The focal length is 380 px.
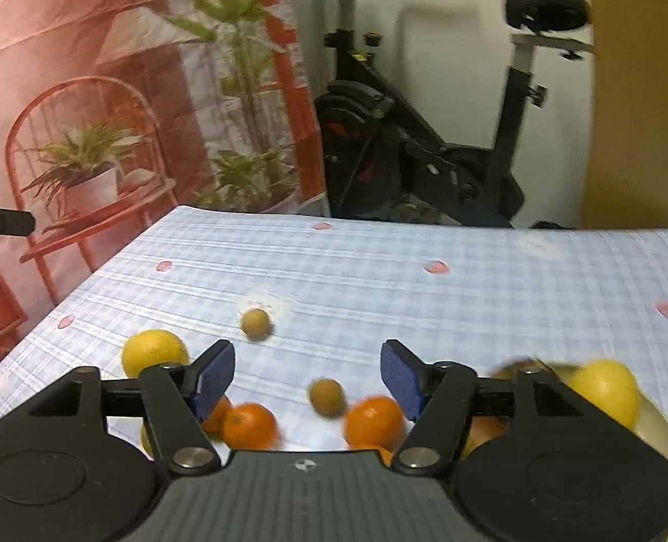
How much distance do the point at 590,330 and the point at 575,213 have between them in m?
1.011

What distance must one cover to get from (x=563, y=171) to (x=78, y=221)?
1.410 meters

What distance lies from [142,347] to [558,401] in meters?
0.300

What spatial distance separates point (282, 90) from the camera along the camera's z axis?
106.4 centimetres

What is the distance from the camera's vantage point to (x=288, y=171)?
1.186 meters

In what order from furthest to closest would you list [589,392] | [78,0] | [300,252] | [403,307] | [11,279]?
[11,279], [78,0], [300,252], [403,307], [589,392]

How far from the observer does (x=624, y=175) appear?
44.7 cm

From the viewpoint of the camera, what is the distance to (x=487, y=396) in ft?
0.290

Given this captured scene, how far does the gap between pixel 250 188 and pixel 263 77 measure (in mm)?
338

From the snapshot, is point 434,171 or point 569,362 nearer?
point 569,362

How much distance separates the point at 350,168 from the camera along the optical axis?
4.286ft

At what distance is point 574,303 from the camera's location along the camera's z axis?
12.90 inches

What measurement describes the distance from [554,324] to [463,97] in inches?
43.24

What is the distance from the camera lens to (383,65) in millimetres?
1324

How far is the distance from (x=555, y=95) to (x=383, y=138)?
0.578 meters

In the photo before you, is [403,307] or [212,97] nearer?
[403,307]

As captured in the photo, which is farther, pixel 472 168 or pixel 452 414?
pixel 472 168

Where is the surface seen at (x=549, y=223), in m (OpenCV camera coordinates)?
(0.733, -0.149, 1.158)

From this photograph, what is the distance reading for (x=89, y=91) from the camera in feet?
2.295

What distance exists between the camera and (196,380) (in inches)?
3.68

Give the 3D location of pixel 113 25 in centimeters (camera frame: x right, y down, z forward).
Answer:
(-51.6, -58.3, 66.7)

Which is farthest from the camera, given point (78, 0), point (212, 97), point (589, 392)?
point (212, 97)

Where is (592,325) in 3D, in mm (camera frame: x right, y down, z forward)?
(243, 54, 300)
